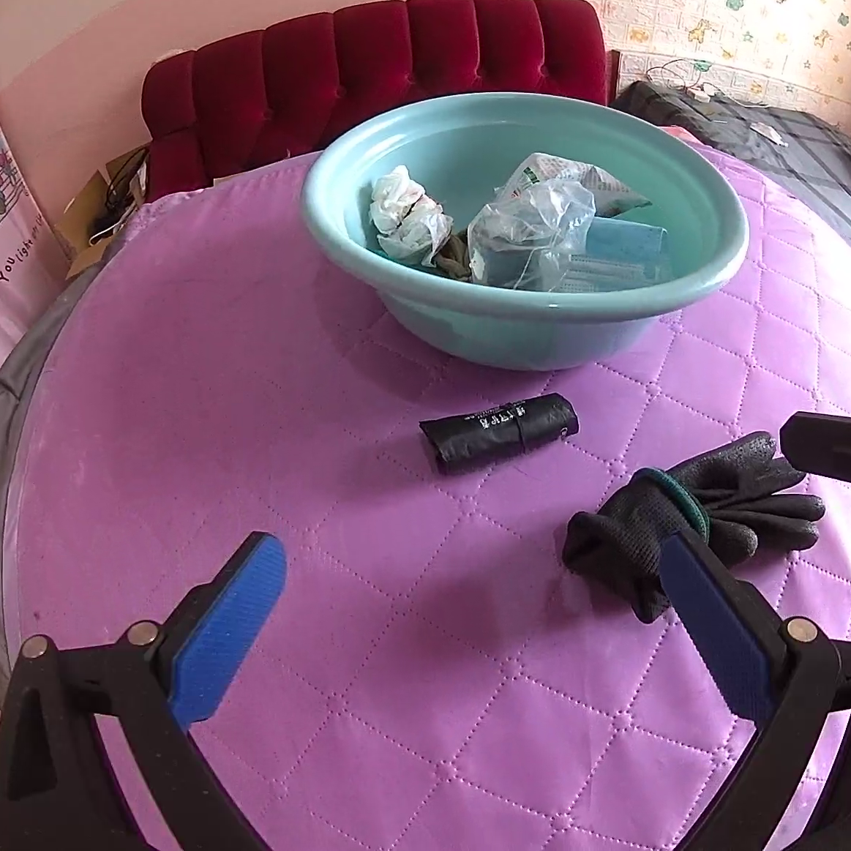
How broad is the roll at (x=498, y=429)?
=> About 1.0 inches across.
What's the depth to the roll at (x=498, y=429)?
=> I'd estimate 8.7 inches.
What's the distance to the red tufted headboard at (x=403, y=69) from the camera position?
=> Looks like 34.5 inches.
